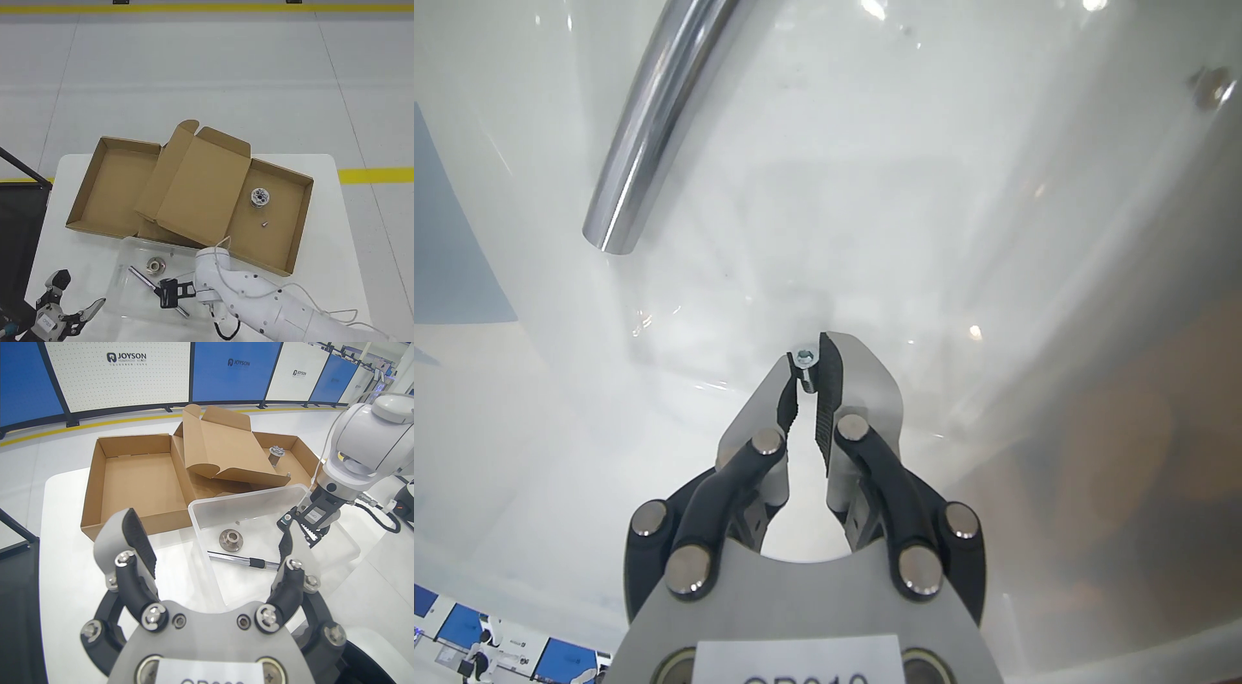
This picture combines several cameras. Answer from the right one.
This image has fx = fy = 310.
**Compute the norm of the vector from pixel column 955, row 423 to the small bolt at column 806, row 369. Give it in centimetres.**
Just about 8.6cm.

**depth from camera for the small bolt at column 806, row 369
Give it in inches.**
Close to 4.6in.

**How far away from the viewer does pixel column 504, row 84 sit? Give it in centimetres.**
Close to 9.4cm.

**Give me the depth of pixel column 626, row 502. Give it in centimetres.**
About 24.0cm.

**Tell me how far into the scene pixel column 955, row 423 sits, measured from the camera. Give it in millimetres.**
Pixel column 955, row 423 sits about 152mm away.

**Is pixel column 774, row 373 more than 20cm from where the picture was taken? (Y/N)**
N.

